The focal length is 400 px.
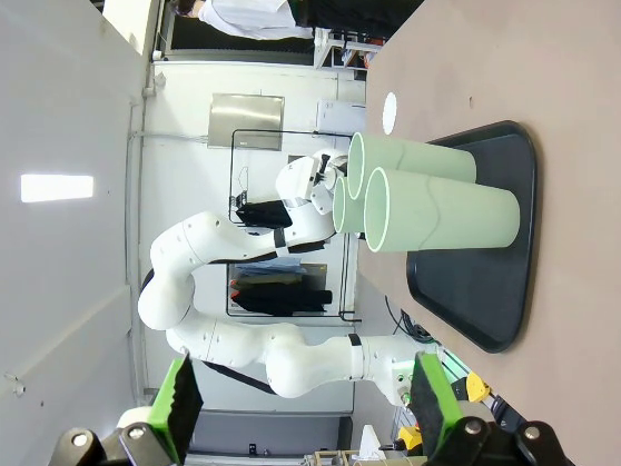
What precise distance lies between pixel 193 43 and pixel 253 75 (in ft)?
2.882

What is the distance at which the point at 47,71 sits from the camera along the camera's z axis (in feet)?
7.083

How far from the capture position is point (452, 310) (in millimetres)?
549

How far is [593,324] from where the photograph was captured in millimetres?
278

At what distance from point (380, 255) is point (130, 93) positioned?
3786 mm

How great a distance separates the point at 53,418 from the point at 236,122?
3.373 m

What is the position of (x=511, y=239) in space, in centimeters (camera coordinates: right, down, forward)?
(22.2, 0.6, 40.9)

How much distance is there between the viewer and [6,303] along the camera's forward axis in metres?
1.903

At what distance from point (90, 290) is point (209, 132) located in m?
2.095

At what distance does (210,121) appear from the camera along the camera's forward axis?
422.8 cm

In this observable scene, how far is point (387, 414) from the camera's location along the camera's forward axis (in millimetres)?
3105

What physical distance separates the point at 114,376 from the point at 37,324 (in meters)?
1.577

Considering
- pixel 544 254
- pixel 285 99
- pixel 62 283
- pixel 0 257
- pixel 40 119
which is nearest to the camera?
pixel 544 254

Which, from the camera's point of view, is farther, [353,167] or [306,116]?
[306,116]

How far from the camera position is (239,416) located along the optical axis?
421.3cm

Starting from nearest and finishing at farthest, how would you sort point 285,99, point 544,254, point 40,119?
point 544,254
point 40,119
point 285,99

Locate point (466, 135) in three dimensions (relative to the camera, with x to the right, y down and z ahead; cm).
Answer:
(20.5, -13.0, 49.4)

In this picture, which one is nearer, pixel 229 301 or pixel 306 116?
pixel 229 301

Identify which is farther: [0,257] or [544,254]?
[0,257]

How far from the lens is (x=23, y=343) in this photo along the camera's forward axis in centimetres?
207.1

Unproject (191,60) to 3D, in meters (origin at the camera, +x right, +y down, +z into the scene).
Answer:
(-1.347, -1.996, 4.229)

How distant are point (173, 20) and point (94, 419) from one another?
441.0cm

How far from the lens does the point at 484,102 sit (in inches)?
18.72
